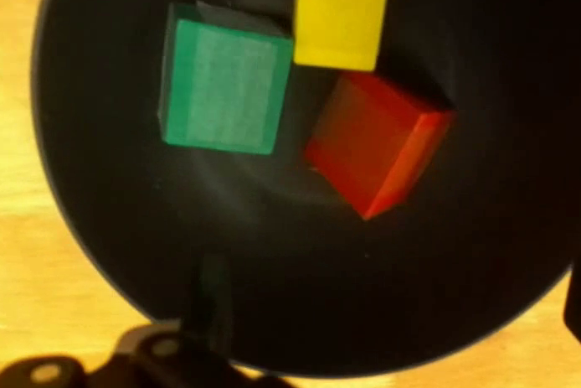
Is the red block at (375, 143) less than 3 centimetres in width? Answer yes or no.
no
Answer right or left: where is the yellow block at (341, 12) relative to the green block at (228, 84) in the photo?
right
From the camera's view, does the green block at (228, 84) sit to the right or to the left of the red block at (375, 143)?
left
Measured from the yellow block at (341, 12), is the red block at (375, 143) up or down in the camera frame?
down
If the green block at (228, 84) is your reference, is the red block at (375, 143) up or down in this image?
down
